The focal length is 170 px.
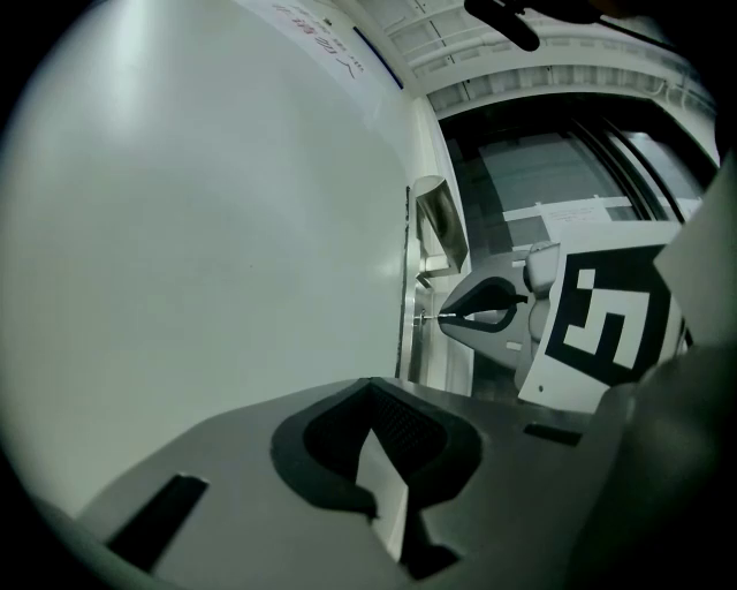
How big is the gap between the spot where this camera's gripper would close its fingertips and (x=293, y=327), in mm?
65

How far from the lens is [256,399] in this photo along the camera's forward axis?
0.066 meters

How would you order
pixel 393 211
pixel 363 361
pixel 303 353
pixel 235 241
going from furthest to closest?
pixel 393 211 → pixel 363 361 → pixel 303 353 → pixel 235 241

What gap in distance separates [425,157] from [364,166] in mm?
354

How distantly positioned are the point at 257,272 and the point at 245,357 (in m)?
0.040

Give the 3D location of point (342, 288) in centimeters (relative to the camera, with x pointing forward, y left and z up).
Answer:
(12.2, 2.0, 0.4)

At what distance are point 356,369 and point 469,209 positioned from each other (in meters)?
0.771

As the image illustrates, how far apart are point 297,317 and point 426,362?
0.615ft

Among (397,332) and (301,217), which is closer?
(301,217)

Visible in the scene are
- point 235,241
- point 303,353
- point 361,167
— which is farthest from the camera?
point 361,167

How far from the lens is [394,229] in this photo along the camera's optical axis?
198mm

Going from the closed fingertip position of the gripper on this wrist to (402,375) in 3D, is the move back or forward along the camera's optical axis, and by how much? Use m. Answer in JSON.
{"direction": "forward", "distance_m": 0.059}

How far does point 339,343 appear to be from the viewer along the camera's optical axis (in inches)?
4.50

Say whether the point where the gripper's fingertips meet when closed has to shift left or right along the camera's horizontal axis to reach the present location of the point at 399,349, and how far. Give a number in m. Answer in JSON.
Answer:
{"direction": "right", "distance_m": 0.023}

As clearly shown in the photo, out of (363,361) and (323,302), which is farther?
(363,361)

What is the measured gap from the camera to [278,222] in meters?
0.085

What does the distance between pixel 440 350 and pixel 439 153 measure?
0.525 metres

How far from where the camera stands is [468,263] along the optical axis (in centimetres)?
33.7

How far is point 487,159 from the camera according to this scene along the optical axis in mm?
732

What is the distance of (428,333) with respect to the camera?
22.9 centimetres

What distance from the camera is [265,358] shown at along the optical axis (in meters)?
0.074

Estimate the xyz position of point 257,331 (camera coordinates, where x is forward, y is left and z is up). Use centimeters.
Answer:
(7.3, 5.3, -1.7)

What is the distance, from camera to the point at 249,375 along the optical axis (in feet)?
0.218

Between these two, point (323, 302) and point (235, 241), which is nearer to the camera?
point (235, 241)

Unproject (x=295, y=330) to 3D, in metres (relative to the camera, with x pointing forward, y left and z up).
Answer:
(0.090, 0.041, -0.019)

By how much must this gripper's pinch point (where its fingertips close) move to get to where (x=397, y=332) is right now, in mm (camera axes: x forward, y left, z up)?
(71, -22, 13)

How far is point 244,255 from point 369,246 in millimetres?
104
